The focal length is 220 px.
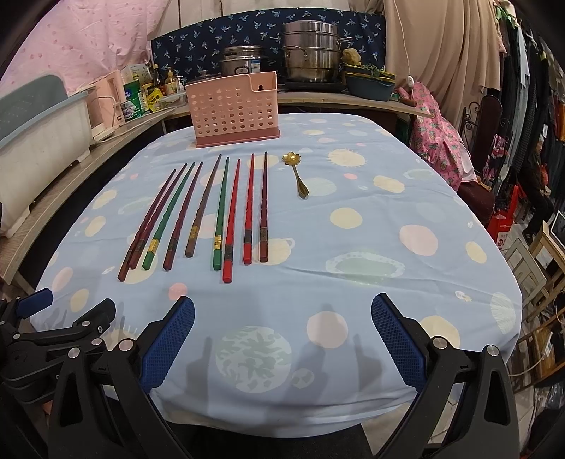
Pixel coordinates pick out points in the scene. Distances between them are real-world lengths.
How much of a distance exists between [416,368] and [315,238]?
161 millimetres

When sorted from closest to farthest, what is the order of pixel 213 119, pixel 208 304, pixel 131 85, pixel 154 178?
1. pixel 208 304
2. pixel 154 178
3. pixel 213 119
4. pixel 131 85

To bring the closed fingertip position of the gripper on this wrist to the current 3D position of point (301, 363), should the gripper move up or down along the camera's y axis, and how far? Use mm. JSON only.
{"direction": "down", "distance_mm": 48}

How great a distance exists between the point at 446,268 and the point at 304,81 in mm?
975

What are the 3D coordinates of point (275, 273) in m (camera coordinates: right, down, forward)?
(-0.007, 0.031, 0.186)

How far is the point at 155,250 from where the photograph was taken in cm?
21.1

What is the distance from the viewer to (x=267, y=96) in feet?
1.209

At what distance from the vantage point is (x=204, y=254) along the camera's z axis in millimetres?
205

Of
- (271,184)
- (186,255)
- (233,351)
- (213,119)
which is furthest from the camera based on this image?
(213,119)

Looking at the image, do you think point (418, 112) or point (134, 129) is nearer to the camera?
point (134, 129)

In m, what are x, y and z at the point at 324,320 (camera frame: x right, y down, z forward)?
(0.030, 0.061, 0.152)

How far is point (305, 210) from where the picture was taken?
0.245 meters

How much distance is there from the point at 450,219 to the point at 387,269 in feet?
0.462

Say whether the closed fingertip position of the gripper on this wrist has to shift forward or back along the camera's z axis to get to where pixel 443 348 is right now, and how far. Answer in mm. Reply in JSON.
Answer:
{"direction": "back", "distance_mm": 71}

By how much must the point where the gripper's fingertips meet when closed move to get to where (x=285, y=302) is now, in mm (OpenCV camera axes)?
(0, 14, 36)

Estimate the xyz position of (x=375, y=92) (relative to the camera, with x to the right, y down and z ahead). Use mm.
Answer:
(387, -614, 723)

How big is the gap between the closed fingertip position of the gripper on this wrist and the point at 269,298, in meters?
0.043

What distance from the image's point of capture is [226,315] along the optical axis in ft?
0.518

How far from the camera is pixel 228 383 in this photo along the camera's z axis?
119 mm

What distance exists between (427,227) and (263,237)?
18.5 centimetres

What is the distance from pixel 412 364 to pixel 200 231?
0.740ft

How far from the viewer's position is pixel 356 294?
165mm

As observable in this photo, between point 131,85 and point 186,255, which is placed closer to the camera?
point 186,255

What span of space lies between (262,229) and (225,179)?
0.421 ft

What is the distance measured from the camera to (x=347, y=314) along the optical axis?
15.3 cm

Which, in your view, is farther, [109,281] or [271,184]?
[271,184]

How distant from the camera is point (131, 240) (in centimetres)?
22.8
